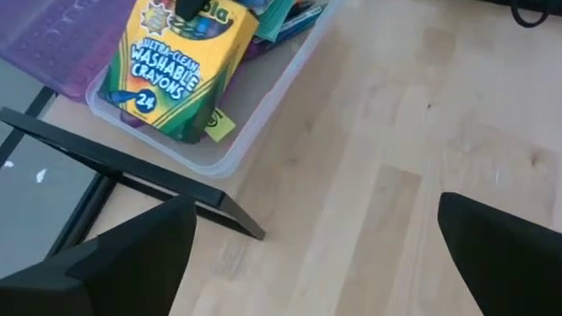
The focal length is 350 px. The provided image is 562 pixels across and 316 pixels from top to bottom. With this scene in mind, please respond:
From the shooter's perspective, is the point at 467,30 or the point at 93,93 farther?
the point at 467,30

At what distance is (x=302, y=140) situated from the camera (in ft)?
1.405

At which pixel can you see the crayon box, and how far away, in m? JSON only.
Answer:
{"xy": [171, 53], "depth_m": 0.234}

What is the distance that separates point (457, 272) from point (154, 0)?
0.371 metres

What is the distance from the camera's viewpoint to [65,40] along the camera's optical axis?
1.036 feet

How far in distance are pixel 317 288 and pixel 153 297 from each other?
0.309 meters

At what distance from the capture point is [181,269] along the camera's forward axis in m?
0.098

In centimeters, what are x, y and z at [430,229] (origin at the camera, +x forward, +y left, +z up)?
(37.3, -16.3, -7.8)

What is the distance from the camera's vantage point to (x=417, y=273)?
359 mm

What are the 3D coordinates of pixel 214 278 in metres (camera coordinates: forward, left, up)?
(0.381, 0.073, -0.132)

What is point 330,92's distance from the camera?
0.448 metres

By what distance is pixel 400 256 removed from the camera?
0.367 m

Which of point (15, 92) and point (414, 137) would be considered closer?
point (414, 137)

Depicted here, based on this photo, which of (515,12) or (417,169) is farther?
(515,12)

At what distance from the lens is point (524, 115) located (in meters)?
0.407

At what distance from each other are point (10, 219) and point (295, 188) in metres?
1.420

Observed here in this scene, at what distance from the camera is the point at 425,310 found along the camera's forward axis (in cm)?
34.6

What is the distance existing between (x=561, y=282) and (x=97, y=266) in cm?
8.7
